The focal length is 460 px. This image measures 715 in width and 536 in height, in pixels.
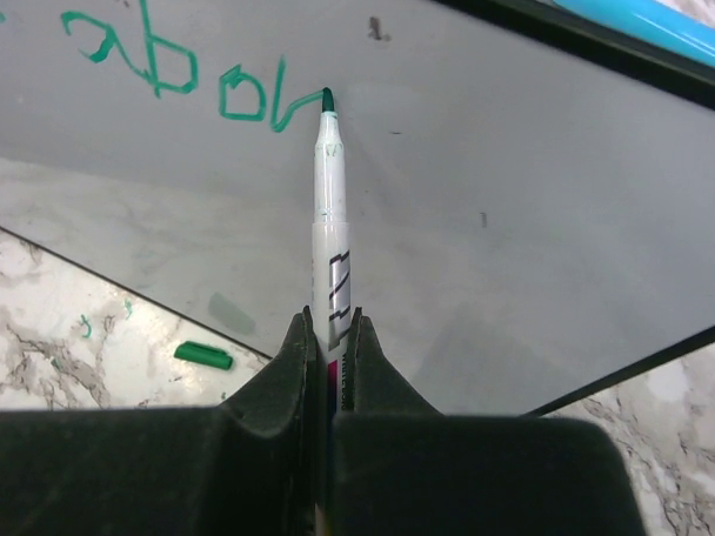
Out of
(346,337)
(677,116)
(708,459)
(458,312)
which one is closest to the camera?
(677,116)

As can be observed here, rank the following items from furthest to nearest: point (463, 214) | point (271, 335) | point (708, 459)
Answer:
1. point (708, 459)
2. point (271, 335)
3. point (463, 214)

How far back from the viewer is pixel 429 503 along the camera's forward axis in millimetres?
31

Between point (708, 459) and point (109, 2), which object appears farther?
point (708, 459)

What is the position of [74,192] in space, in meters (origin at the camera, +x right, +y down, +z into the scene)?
(-0.155, -0.042, 0.250)

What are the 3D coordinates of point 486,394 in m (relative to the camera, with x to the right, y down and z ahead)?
(0.069, 0.068, 0.246)

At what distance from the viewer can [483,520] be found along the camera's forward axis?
0.099 feet

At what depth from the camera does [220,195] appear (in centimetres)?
19.2

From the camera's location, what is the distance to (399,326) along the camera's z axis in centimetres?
22.2

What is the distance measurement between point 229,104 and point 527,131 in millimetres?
90

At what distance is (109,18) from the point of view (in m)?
0.135

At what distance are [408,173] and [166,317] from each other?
28.3cm

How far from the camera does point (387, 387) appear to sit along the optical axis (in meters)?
0.088

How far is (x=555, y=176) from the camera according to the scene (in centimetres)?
11.8

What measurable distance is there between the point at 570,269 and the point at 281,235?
114mm

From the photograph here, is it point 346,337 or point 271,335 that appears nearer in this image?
point 346,337

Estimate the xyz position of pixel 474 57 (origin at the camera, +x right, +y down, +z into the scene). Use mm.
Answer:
(26, -46, 101)

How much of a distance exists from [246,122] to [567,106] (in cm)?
9.6

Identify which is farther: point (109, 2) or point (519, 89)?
point (109, 2)

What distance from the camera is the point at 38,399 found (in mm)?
348

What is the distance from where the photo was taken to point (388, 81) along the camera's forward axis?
11.5 centimetres

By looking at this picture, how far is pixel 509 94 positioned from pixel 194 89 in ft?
0.320

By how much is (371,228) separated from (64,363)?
12.14 inches
